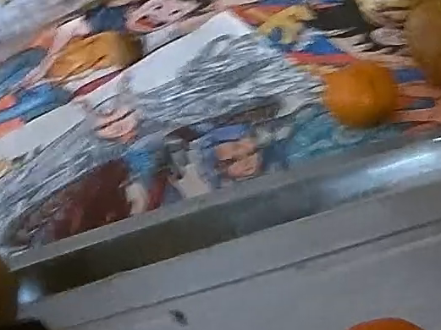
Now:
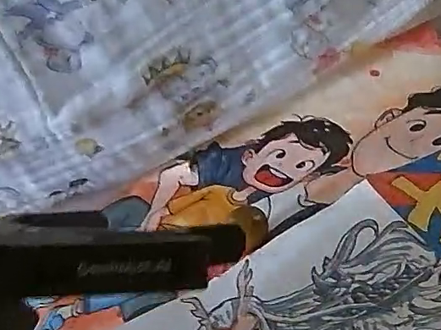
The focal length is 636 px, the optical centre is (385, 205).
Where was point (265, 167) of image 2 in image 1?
[144, 17]
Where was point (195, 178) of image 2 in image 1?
[86, 28]
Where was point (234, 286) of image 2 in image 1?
[115, 88]
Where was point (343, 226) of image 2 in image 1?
[204, 41]
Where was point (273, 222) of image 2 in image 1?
[149, 47]
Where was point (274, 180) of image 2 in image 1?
[152, 24]
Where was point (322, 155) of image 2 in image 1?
[191, 5]
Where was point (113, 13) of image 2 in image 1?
out of view
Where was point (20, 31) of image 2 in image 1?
out of view
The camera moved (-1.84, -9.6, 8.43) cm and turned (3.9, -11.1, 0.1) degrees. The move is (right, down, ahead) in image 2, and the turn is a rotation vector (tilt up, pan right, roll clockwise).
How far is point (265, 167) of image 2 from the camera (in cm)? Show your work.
Match in image 1: (144, 17)
Lens distortion: too large to triangulate
Estimated depth: about 44.0 cm
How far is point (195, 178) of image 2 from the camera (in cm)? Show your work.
Match in image 1: (86, 28)
Lens distortion: too large to triangulate
Estimated depth: about 45.2 cm
